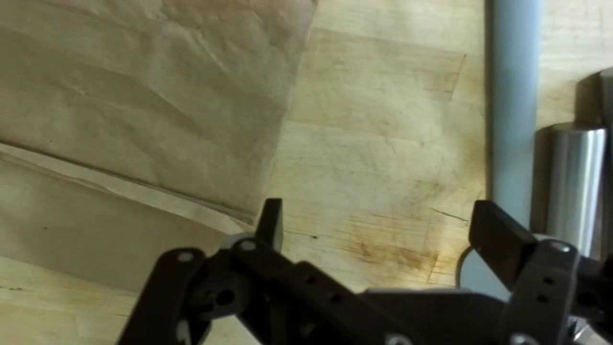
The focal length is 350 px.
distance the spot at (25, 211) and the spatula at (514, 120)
28.1 cm
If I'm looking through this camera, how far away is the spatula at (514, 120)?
17.5 cm
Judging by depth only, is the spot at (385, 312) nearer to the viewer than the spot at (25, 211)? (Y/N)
Y
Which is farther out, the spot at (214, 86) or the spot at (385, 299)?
the spot at (214, 86)
